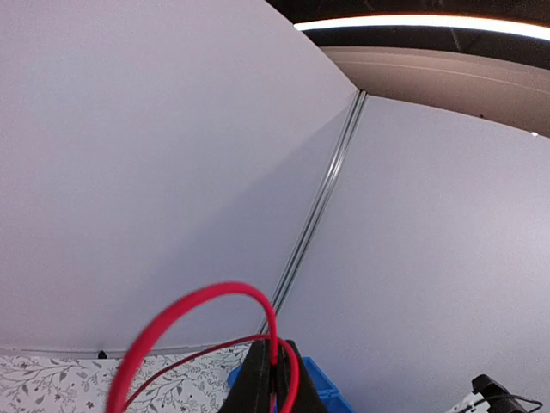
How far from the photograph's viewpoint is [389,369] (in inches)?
26.64

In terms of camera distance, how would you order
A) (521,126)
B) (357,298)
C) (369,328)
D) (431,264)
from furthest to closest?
(521,126) > (357,298) > (369,328) > (431,264)

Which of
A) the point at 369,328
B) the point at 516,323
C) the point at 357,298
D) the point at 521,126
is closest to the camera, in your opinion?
the point at 516,323

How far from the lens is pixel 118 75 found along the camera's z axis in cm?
45.4

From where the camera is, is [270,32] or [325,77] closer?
[270,32]

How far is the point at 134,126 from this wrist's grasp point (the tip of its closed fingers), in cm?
53.3

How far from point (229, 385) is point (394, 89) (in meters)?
3.112

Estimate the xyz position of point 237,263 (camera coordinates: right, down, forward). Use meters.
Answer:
(-0.098, 0.172, 0.810)

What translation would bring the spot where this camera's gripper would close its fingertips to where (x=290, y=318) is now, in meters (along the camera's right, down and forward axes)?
(0.060, 0.345, 0.854)

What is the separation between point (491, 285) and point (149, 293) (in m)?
0.839

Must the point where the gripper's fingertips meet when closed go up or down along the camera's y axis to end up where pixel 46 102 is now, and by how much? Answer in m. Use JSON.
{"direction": "up", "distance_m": 0.224}

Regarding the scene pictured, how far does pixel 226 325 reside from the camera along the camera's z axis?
866mm

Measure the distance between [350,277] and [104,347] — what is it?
71.4 centimetres

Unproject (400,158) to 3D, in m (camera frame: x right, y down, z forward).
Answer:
(0.376, -0.128, 0.797)

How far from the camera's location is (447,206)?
0.677 m

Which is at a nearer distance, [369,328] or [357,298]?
[369,328]

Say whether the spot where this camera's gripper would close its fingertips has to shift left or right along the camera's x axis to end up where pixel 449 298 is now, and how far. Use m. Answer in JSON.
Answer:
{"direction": "right", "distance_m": 0.448}

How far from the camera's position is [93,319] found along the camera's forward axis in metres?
0.565

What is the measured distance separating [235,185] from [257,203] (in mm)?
93

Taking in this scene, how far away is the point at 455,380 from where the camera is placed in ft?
1.794

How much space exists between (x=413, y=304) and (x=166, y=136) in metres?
0.725

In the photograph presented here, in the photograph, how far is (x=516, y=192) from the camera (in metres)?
0.551

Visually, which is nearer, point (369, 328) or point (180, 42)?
point (180, 42)

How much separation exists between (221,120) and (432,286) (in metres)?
0.665

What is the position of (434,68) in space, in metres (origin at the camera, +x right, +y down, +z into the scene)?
(1.395, -1.154, 2.083)

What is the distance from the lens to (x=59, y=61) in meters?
0.374

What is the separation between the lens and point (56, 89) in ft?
1.271
